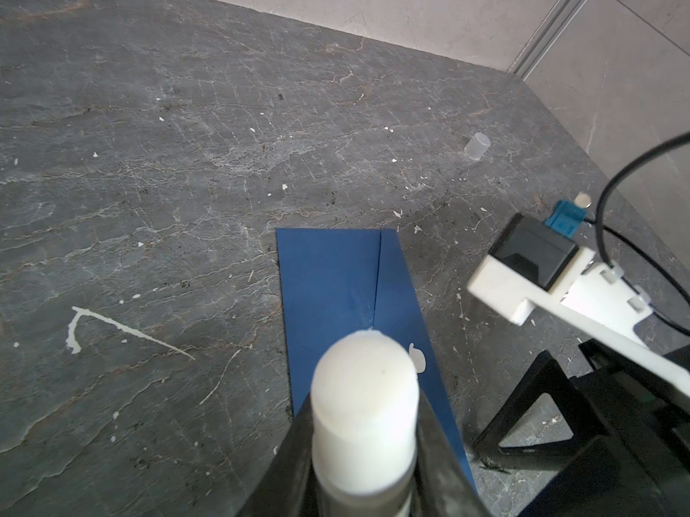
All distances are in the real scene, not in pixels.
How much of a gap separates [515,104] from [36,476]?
2.380ft

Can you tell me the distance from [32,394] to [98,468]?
0.047m

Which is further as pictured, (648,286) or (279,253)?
(648,286)

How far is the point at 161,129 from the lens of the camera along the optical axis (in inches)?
9.83

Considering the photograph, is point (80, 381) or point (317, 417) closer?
point (317, 417)

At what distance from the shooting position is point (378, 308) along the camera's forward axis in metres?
0.229

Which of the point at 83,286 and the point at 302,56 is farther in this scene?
the point at 302,56

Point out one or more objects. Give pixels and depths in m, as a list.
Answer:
- white glue stick [365,393]: 0.060 m

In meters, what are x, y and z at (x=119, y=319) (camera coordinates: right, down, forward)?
(-0.129, 0.032, 0.178)

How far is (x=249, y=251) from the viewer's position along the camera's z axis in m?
0.222

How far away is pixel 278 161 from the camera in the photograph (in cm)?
27.3

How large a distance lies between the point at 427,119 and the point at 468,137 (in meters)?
0.069

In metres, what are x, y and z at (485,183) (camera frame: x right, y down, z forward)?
(0.187, -0.094, 0.366)

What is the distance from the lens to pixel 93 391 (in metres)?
0.161

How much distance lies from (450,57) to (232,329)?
64.7 cm

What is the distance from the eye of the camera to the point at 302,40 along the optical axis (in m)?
0.389

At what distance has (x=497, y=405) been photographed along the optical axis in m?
0.222

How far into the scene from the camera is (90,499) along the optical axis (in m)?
0.143
